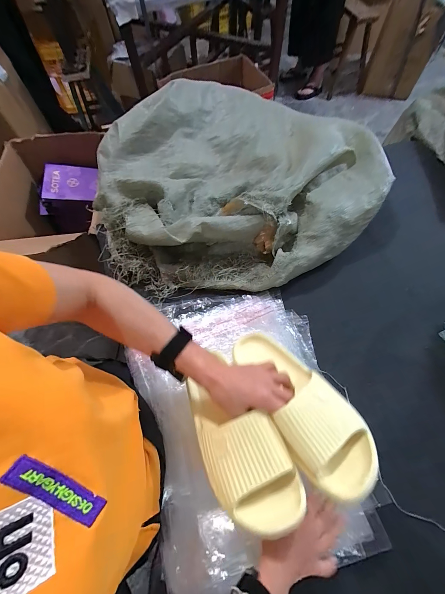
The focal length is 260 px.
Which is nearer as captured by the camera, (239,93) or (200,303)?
(200,303)

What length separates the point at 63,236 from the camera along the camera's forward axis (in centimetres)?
89.9

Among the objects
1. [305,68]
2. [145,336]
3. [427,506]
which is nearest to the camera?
[145,336]

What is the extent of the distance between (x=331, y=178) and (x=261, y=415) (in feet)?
1.875

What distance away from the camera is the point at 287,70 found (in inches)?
78.78

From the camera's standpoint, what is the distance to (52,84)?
2011 millimetres

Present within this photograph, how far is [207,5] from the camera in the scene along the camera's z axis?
4.638 ft

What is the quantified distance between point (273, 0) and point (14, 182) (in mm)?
1799

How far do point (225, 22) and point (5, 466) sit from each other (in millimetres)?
2610

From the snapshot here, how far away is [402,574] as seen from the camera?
379mm

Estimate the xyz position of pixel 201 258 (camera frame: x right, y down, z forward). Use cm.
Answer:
(-5.0, -9.1, 60.5)

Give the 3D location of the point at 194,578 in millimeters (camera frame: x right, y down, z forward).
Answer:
(-40, 403, 369)

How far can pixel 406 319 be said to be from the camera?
0.549 metres

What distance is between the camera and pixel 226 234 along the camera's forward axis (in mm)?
560

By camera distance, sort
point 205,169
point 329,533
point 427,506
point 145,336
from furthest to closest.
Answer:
point 205,169, point 427,506, point 329,533, point 145,336

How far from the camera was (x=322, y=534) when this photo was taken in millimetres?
365

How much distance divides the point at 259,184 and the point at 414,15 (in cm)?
231.5

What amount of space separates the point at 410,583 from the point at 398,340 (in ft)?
1.214

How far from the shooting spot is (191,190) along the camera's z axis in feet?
2.219

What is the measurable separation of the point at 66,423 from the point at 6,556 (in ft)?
0.204

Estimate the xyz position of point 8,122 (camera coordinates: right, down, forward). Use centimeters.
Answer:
(-122.3, -99.8, 147.7)

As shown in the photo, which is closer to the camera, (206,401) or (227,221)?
(206,401)

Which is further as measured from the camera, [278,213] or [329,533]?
[278,213]
